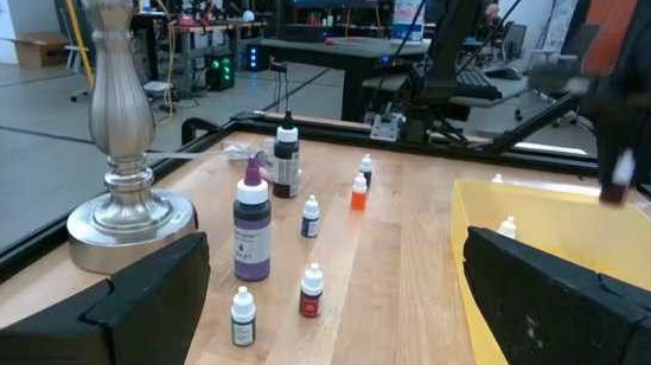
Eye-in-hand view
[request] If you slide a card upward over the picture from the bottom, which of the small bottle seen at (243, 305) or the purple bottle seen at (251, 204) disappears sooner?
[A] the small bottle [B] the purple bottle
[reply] A
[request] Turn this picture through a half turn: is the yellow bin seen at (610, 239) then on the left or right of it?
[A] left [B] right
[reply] A
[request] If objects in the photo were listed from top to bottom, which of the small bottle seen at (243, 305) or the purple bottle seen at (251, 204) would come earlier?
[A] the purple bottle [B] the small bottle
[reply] A
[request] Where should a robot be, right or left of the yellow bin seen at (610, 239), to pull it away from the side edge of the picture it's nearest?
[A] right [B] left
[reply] B
